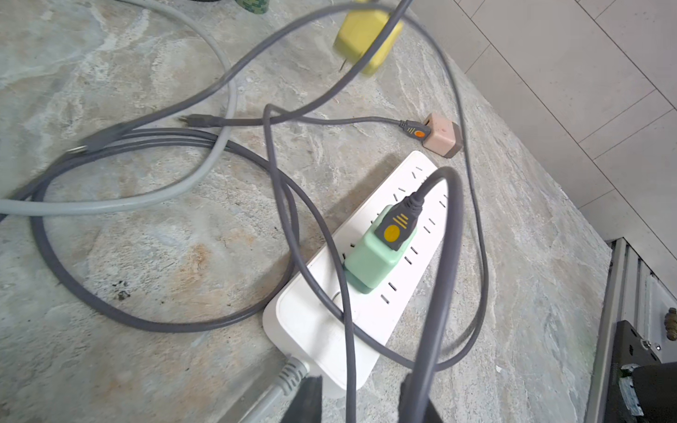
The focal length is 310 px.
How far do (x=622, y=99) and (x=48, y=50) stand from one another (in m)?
0.698

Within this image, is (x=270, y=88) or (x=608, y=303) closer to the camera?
(x=270, y=88)

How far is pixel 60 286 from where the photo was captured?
17.1 centimetres

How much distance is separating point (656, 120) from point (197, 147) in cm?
64.0

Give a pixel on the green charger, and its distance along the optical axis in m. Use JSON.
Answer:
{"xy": [362, 263], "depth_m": 0.196}

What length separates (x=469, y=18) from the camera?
1.859ft

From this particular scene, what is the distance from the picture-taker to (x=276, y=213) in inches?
9.64

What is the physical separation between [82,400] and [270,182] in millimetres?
158

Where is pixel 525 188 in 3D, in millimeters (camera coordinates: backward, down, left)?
(-446, -32, -281)

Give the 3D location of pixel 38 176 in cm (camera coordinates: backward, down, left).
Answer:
(-19.0, -1.9, 17.0)

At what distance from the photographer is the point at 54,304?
0.547 ft

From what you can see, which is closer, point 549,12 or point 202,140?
point 202,140

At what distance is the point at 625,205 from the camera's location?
0.509 meters

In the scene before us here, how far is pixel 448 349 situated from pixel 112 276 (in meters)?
0.241

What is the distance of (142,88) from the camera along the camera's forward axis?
0.805 ft

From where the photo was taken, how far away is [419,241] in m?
0.257

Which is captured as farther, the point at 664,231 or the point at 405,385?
the point at 664,231

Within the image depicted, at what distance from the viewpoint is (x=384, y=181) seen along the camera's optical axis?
30.6 cm
